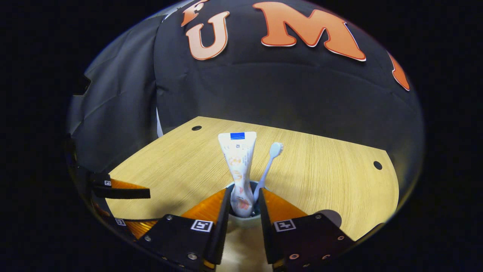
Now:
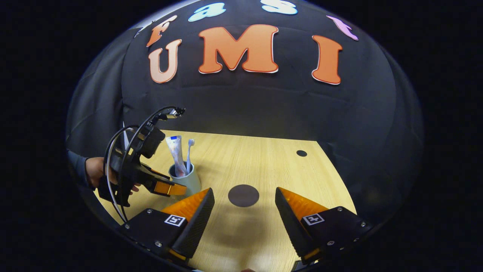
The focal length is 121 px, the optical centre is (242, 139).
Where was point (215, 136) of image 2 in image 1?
[279, 131]
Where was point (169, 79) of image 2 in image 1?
[217, 54]
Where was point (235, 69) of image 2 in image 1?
[316, 47]
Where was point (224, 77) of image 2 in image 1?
[299, 54]
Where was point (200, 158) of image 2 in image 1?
[263, 165]
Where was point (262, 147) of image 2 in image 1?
[341, 154]
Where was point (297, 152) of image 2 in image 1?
[374, 163]
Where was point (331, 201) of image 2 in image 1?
out of view
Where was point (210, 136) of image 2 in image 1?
[272, 130]
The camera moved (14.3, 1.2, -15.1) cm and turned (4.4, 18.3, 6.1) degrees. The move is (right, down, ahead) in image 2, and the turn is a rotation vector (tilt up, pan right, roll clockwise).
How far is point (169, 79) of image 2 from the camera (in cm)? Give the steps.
Same point in image 1: (217, 54)
Lens distortion: too large to triangulate
Depth ~ 52.7 cm
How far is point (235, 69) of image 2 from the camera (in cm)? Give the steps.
Same point in image 1: (316, 47)
Lens distortion: too large to triangulate
Depth ~ 46.1 cm
